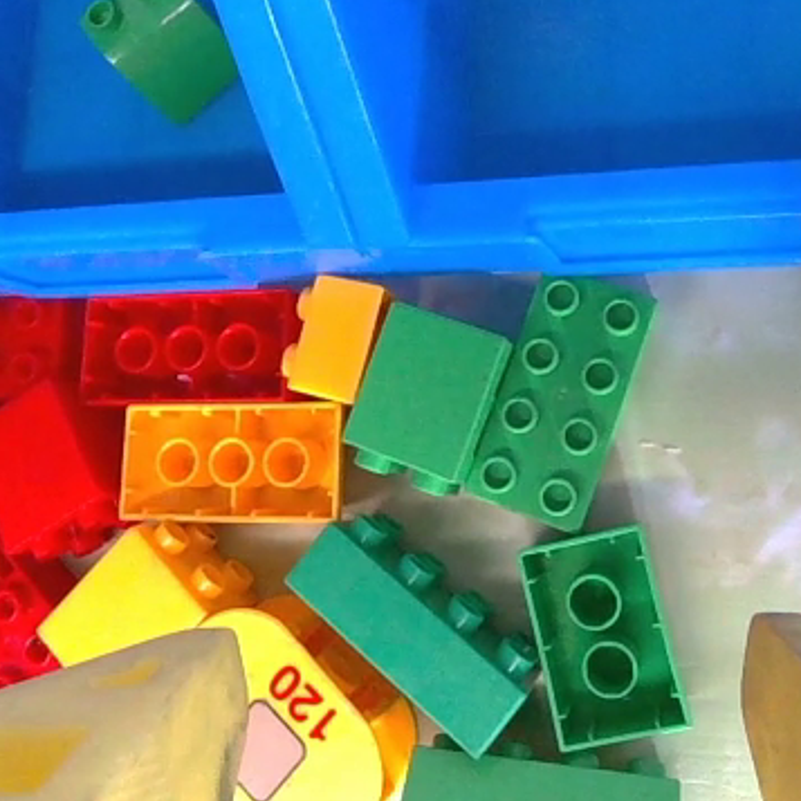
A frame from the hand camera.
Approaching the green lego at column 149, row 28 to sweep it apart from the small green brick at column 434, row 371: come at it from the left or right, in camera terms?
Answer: Right.
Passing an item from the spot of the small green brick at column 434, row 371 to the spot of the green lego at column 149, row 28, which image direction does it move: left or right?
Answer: Left.
